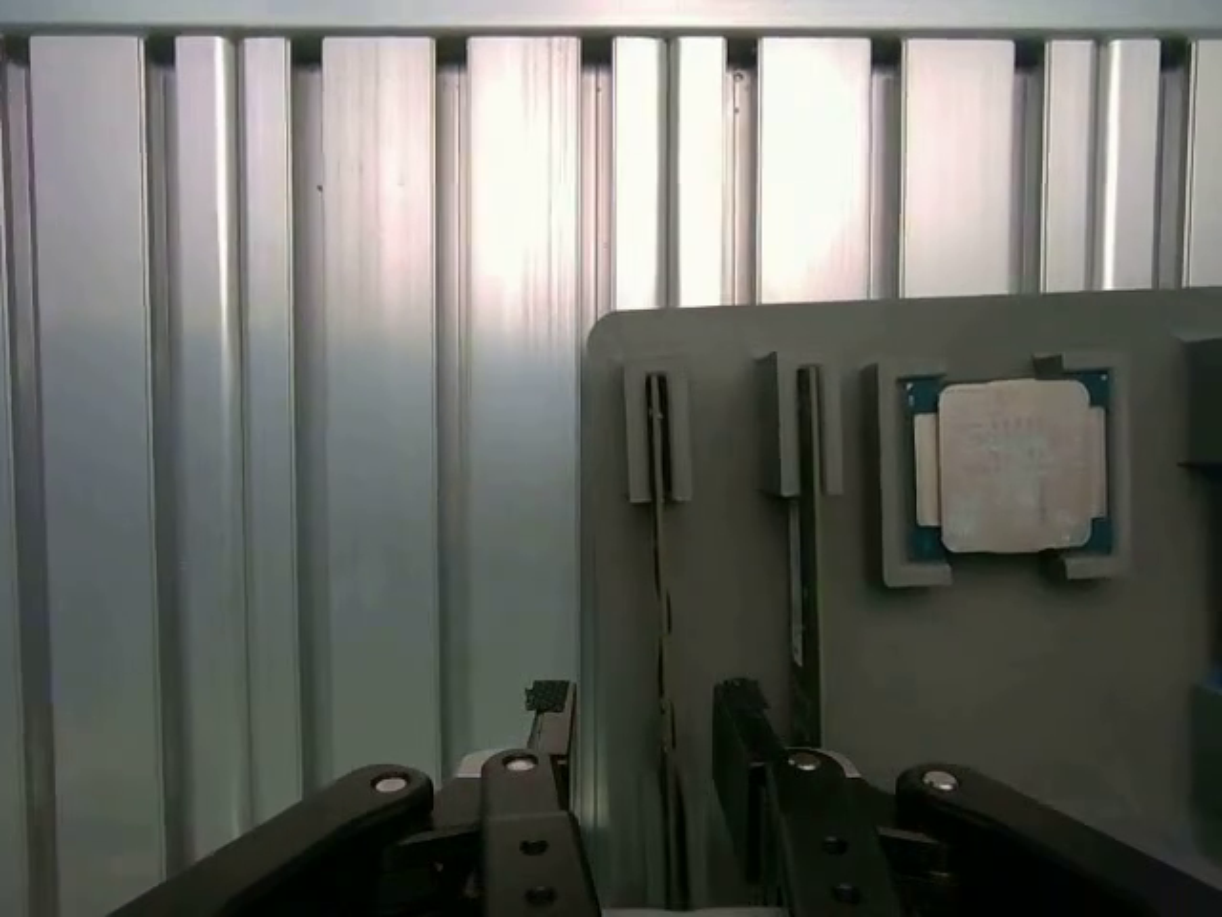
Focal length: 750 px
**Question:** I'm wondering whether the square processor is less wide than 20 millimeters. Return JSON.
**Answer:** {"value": false}

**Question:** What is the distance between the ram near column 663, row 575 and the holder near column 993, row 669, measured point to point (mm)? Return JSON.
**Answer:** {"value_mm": 94}

